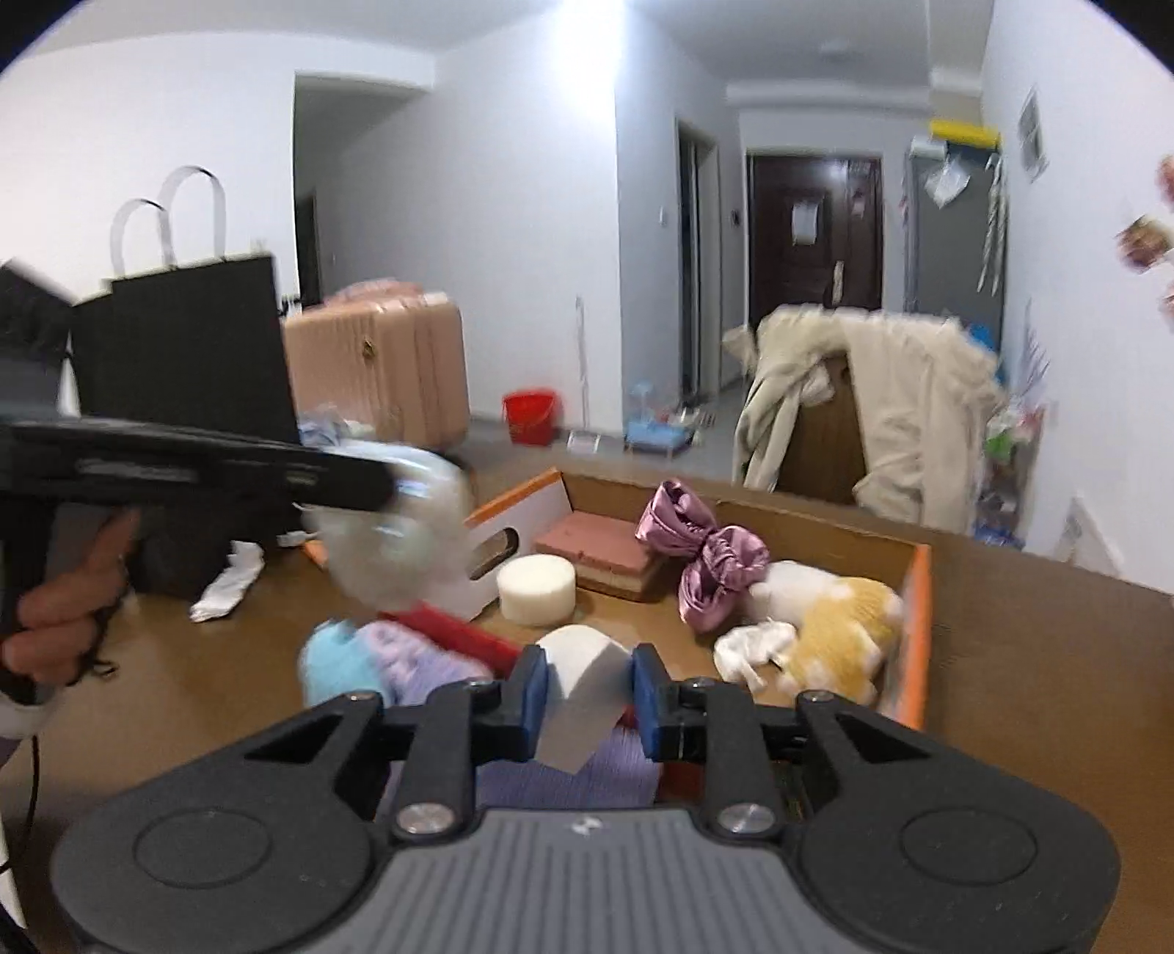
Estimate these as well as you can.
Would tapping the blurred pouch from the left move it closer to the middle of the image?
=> yes
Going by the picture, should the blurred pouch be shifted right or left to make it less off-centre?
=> right
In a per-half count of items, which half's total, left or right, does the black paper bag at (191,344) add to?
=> left
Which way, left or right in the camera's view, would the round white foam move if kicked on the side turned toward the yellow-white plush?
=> left
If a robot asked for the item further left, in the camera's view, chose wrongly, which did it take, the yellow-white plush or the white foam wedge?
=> the yellow-white plush
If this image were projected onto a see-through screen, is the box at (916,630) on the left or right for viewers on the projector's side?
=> right
